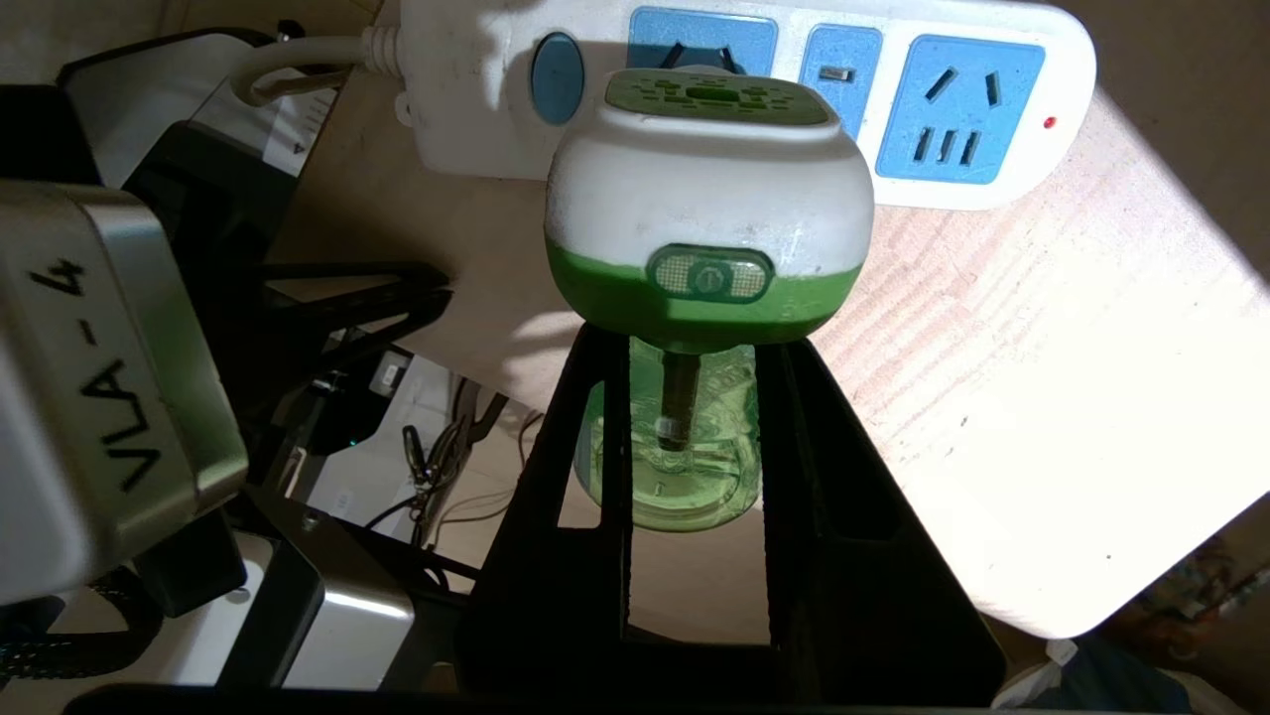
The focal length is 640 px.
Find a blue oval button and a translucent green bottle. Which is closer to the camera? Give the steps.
Blue oval button: pixel (558, 75), depth ≈ 17.8 cm
Translucent green bottle: pixel (698, 478), depth ≈ 12.8 cm
Depths: 12.8 < 17.8
Answer: translucent green bottle
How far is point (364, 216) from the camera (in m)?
0.20
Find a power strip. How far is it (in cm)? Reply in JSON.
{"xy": [954, 77], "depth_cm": 18.0}
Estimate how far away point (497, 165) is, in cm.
19.1
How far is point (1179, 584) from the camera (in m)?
1.67
